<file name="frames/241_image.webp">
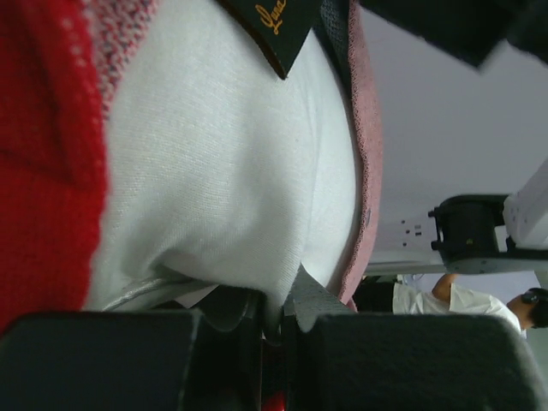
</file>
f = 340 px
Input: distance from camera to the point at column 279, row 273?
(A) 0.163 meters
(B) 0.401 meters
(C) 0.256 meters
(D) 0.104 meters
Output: D
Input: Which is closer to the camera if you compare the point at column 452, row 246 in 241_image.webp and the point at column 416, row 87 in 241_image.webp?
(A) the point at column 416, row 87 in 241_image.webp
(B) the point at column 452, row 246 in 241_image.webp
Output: B
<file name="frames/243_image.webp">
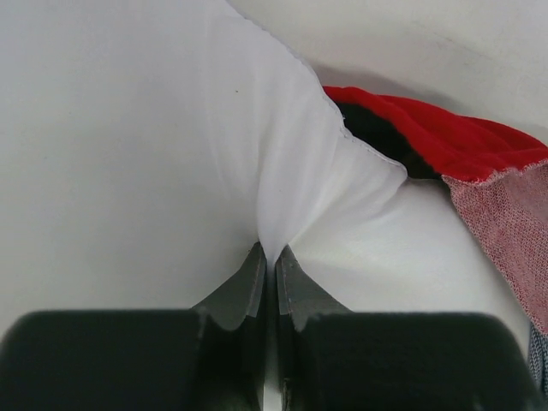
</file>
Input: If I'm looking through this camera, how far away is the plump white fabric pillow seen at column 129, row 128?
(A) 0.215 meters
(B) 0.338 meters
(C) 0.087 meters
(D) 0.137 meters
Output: A
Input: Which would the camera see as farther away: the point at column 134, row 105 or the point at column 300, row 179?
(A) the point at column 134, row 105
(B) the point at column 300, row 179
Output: A
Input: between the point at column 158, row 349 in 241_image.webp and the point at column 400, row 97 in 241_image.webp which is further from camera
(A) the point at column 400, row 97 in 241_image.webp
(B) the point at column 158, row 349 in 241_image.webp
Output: A
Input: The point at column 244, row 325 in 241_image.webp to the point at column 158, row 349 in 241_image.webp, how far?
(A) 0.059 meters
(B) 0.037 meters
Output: B
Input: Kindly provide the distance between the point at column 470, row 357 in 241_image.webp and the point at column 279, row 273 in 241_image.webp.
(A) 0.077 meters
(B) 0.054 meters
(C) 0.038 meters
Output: A
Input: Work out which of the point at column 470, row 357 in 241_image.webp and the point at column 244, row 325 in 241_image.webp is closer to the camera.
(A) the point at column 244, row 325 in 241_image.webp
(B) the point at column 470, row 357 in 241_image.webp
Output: B
